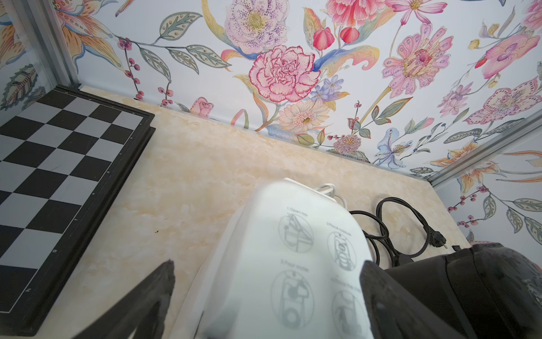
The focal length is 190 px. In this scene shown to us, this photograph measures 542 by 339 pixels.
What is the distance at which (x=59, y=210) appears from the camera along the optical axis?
0.234 meters

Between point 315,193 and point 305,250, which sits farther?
point 315,193

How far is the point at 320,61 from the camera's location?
415 mm

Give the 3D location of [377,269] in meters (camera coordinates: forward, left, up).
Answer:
(0.087, -0.050, -0.045)

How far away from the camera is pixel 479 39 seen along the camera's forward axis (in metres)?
0.404

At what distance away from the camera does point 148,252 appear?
275 mm

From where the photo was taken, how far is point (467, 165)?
0.691m

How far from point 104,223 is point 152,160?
0.399ft

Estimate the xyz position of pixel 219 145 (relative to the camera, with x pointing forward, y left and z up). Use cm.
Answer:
(44.2, 11.3, 4.4)

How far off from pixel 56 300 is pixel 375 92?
25.96 inches

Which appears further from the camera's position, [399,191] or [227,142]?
[399,191]

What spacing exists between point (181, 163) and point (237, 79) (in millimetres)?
214

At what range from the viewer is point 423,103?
0.515m

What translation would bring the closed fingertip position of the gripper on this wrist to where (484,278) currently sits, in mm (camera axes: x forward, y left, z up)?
(85, -206, -50)

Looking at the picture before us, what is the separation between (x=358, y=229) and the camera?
0.137 m

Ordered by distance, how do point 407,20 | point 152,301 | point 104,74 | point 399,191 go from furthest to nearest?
point 399,191 → point 104,74 → point 407,20 → point 152,301

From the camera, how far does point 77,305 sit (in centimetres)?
22.1

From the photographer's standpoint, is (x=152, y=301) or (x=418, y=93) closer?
(x=152, y=301)

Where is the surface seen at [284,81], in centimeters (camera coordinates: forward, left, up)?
(44.2, -3.6, 18.3)

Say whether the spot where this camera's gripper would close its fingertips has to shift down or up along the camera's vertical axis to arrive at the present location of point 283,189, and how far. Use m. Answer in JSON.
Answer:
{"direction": "up", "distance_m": 0.034}

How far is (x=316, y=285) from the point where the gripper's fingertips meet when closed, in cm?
2.5

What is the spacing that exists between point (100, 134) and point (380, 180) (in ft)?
2.359

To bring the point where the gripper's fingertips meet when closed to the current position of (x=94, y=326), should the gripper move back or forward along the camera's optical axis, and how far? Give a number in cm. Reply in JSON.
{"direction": "back", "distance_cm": 3.7}

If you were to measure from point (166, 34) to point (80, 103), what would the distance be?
18.9 centimetres

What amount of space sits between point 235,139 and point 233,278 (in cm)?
40.4

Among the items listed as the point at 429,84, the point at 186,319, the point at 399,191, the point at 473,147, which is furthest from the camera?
the point at 473,147

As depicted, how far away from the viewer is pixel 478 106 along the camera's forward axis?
0.533 metres
